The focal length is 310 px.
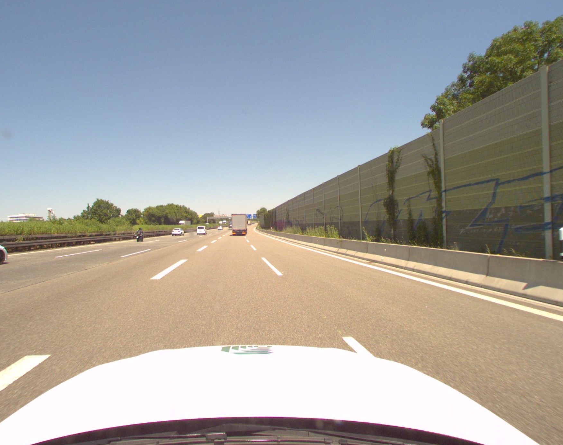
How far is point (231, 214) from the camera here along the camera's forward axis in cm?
5484

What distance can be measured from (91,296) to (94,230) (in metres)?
28.5

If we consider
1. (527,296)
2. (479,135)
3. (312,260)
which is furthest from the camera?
(312,260)

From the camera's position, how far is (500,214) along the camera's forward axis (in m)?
10.7

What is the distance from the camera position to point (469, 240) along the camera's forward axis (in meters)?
12.0

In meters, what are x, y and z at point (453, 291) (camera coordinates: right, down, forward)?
(3.92, 1.59, 7.83)

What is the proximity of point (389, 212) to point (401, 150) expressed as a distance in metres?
3.11

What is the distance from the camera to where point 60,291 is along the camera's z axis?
7.16 m

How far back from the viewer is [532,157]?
380 inches

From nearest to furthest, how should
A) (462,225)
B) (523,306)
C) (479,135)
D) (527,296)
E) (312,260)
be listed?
(523,306) → (527,296) → (479,135) → (462,225) → (312,260)

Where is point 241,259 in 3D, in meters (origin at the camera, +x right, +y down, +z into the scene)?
(-2.05, 1.80, 15.11)

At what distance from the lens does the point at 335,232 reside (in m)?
22.4

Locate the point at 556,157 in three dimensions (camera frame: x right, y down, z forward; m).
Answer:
(6.94, -1.63, 9.03)

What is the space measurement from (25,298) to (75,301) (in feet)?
4.25

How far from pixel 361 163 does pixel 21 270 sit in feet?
61.6

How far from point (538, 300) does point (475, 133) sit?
659 cm

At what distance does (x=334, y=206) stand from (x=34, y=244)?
74.6 ft

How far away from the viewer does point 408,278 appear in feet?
31.8

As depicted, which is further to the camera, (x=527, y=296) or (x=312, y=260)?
(x=312, y=260)

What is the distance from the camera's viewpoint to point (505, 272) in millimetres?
8135

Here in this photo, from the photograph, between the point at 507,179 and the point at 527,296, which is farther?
the point at 507,179

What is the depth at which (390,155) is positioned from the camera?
17.0 metres

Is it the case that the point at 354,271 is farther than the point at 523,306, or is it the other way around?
the point at 354,271
